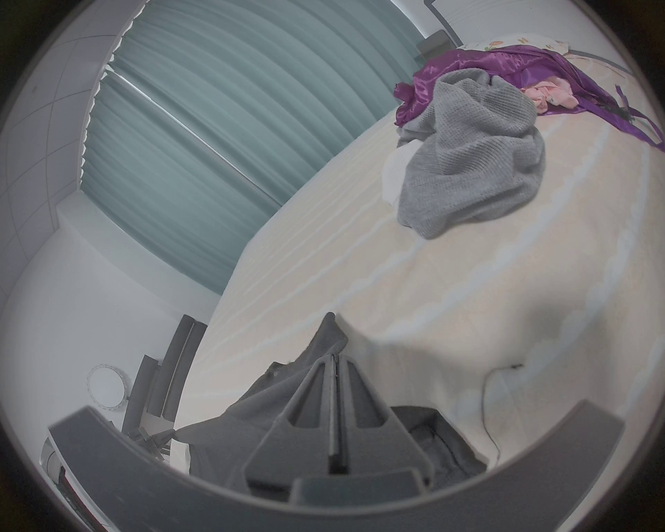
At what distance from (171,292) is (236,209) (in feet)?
4.662

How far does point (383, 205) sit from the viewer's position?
0.925ft

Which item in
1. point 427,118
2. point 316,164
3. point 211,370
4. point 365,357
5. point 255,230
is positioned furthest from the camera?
point 255,230

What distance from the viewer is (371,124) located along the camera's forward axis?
100.5 cm

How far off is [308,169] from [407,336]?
1.281 m

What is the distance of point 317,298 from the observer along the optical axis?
0.876 ft

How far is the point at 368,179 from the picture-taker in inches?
15.30

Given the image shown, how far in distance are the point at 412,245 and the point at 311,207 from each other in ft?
1.524

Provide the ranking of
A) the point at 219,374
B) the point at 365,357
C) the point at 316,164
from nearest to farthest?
the point at 365,357 < the point at 219,374 < the point at 316,164

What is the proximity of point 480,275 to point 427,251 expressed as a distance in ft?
0.202

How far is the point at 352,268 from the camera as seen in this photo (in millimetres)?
248

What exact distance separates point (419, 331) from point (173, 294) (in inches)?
100.52

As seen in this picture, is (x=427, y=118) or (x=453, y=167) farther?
(x=427, y=118)

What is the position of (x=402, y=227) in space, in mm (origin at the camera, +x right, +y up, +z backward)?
(92, 51, -222)

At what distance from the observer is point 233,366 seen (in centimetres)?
33.4

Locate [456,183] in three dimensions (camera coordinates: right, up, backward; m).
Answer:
(0.114, 0.076, -0.135)

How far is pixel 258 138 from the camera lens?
1.008 metres

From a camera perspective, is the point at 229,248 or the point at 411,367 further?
the point at 229,248

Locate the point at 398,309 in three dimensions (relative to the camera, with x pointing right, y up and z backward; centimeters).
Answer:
(6.4, -4.1, -16.3)

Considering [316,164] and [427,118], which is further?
[316,164]

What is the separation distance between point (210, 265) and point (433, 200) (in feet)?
7.346

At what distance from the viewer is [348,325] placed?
0.195 metres

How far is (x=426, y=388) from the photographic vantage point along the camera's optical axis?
0.348ft
